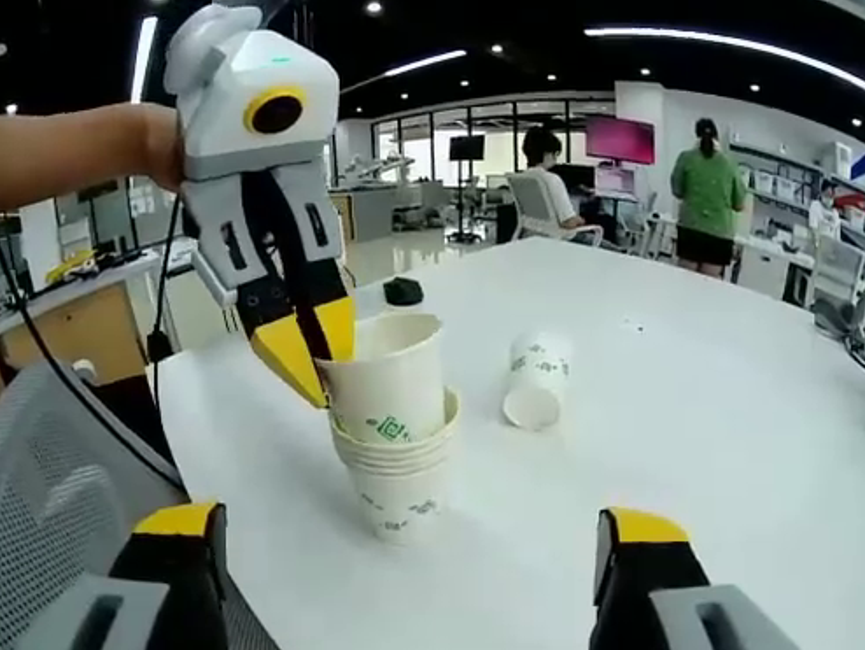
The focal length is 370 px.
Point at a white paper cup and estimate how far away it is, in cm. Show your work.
Position in the image: (386, 395)
Edge pixels: (325, 381), (442, 377)
Size in the image = √((442 − 325)² + (381 − 377)²) = 117 px
Real size ≈ 5.6 cm
Distance from the camera = focal length × real size / size in the image = 370 × 5.6 / 117 = 17.7 cm
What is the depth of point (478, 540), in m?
0.225
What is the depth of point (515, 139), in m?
5.021
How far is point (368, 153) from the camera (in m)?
5.586
